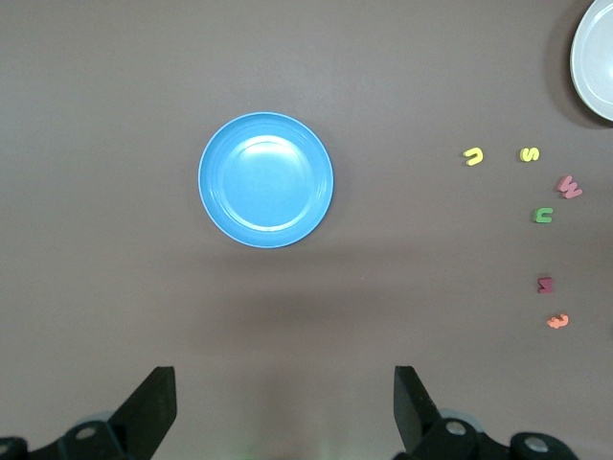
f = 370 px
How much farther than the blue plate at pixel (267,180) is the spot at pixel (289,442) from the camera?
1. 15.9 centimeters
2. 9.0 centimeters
2
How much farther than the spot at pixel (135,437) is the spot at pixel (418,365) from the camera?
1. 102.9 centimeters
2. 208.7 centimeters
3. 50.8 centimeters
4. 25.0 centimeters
3
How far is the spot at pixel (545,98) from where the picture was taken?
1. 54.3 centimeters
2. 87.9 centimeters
1
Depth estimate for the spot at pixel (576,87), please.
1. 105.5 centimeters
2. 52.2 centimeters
2
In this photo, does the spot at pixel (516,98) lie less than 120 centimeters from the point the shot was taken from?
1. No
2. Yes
2
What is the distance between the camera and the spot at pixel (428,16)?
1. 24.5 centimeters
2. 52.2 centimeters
2
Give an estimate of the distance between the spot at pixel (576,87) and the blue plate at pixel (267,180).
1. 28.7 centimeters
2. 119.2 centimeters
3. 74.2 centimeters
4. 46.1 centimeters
4
